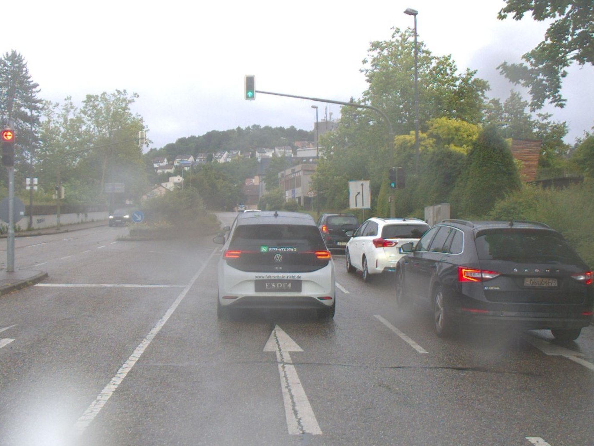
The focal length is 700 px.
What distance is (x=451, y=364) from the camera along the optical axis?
8.07 m

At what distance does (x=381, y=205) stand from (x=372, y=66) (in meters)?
23.9

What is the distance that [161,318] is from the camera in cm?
1008

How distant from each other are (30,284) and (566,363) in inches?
418

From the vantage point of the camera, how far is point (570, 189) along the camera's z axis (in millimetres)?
22165

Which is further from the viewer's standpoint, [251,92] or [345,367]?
[251,92]

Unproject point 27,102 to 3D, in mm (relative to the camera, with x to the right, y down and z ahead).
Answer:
(-30360, -12940, 77797)

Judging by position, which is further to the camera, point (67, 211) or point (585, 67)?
point (67, 211)

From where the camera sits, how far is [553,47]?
15566 mm

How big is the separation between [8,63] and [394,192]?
63.3 m

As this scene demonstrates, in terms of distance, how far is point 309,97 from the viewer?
29457mm

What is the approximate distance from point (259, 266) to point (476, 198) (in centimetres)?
1799

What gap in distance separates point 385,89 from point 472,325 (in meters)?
47.4

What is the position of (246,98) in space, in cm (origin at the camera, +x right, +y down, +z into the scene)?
(-209, -494, 2908)

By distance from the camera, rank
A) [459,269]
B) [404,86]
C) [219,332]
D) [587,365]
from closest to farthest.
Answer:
[587,365] → [459,269] → [219,332] → [404,86]

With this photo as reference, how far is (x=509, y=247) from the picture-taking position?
833 cm

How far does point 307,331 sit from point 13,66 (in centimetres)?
7799

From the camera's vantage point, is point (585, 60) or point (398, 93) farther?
point (398, 93)

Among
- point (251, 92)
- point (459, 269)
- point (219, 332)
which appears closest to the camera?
point (459, 269)

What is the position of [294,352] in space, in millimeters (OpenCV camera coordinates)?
(-26, 1390, 7906)

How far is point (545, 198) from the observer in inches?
730

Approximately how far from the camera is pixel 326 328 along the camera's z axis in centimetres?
974

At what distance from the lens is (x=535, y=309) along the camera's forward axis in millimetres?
8214
